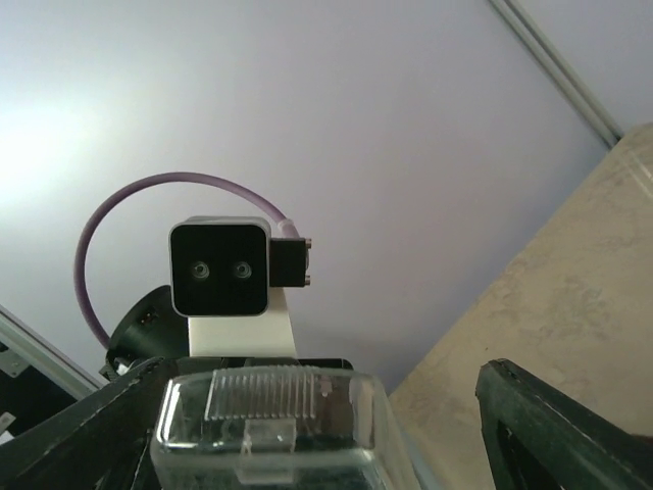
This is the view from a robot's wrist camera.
The spot at pixel [374, 61] or the spot at pixel [160, 312], farther from camera?
spot at pixel [374, 61]
checking depth order, the spot at pixel [178, 248] or the spot at pixel [414, 154] nearer the camera?
spot at pixel [178, 248]
What's the range from the camera to the spot at pixel [448, 279]? (Unit: centimeters)
77.6
Check: the spot at pixel [71, 360] nearer than 120 cm to camera? Yes or no?
yes
Tell me the distance from the viewpoint to the spot at pixel [610, 94]. (Unit: centimeters)
73.6
